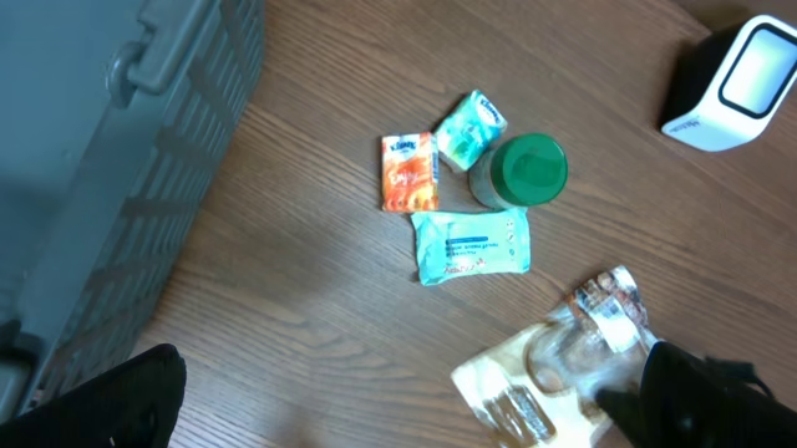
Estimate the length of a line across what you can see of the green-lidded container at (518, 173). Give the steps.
True size ~ 5.7 cm
Edge pixels: (510, 141), (527, 206)
Size in the image = sqrt((527 - 510)**2 + (206 - 141)**2) = 67 px
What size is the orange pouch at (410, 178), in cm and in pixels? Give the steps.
True size ~ 7.6 cm
Edge pixels: (410, 135), (410, 210)
Size in the image = 210 - 135 = 75 px
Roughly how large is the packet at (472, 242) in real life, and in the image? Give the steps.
True size ~ 12.4 cm
Edge pixels: (418, 249), (529, 235)
Size in the image = sqrt((529 - 418)**2 + (249 - 235)**2) = 112 px
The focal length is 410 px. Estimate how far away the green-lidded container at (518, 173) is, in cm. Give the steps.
Depth = focal length * true size / size in the image = 410 * 5.7 / 67 = 34.9 cm
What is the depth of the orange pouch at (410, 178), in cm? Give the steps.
Depth = focal length * true size / size in the image = 410 * 7.6 / 75 = 41.5 cm
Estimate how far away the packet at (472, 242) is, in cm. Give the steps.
Depth = focal length * true size / size in the image = 410 * 12.4 / 112 = 45.4 cm
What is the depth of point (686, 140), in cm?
48.9
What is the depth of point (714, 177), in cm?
50.8
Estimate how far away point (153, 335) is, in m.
0.375
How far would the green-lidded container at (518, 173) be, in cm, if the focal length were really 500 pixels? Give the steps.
Depth = focal length * true size / size in the image = 500 * 5.7 / 67 = 42.5 cm
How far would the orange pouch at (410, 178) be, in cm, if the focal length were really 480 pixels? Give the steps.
Depth = focal length * true size / size in the image = 480 * 7.6 / 75 = 48.6 cm
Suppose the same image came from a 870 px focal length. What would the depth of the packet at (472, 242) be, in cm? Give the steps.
Depth = focal length * true size / size in the image = 870 * 12.4 / 112 = 96.3 cm
